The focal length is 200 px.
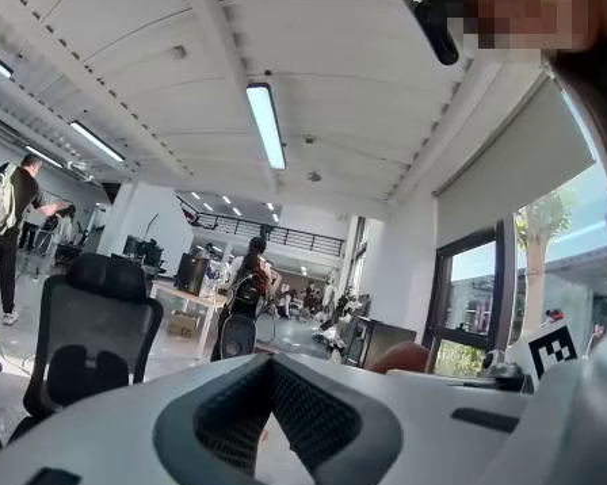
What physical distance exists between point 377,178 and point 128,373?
3.461 m

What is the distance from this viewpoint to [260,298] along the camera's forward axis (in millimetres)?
1935

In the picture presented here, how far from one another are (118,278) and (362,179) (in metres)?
3.279

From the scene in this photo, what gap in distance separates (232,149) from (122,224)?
3.342 m

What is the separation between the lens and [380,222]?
14.134 ft

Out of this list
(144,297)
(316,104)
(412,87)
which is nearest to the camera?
(144,297)

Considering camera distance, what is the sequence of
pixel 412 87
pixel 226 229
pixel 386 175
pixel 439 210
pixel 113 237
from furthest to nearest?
1. pixel 226 229
2. pixel 113 237
3. pixel 386 175
4. pixel 439 210
5. pixel 412 87

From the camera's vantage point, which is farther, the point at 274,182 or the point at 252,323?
the point at 274,182

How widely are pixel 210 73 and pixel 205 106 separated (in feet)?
1.795

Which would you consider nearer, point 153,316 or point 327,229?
point 153,316

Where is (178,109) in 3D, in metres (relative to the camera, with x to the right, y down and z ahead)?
(-1.600, -1.839, 2.173)

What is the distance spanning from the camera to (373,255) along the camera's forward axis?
4.268 metres

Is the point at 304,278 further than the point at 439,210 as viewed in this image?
Yes

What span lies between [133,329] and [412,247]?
2.906 m

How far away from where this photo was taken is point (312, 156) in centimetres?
289.0

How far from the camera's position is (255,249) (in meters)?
2.031

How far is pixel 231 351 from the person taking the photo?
1720mm

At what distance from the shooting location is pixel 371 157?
2.661 metres

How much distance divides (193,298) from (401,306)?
8.493 ft

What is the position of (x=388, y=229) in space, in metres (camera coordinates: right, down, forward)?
(1.538, -0.241, 3.679)

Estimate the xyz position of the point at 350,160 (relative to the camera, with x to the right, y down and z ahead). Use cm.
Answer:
(67.1, -114.9, 281.4)

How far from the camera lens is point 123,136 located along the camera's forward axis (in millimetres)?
2721

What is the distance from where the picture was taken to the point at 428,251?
2.330m
